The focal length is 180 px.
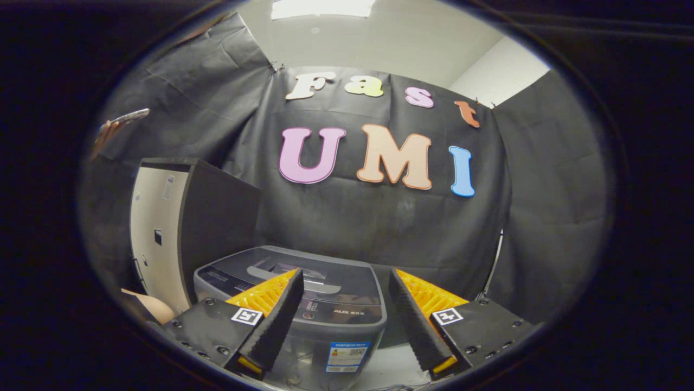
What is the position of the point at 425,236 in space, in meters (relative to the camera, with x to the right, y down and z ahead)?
(0.305, 0.160, 0.675)

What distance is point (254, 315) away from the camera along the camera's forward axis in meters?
0.060

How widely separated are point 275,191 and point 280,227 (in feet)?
0.574

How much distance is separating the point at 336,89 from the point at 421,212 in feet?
2.691

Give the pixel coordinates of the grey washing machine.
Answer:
(325,288)

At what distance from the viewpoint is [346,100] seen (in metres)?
0.748

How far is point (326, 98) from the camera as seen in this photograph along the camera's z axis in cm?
75.0

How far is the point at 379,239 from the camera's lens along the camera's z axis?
26.64 inches

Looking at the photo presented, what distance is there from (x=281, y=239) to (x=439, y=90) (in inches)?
50.35

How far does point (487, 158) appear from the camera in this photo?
72.3 cm

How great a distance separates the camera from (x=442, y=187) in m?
0.703

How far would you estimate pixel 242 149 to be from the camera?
677 millimetres

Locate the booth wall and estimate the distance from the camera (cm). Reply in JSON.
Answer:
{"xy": [391, 227], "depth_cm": 68.1}

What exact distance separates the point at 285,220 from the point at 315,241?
0.524 feet

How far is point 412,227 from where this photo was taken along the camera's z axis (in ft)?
2.231

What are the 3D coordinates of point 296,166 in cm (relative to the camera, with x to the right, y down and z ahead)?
(-23.2, -17.1, 70.7)

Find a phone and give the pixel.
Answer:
(122, 118)

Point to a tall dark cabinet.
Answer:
[217, 217]
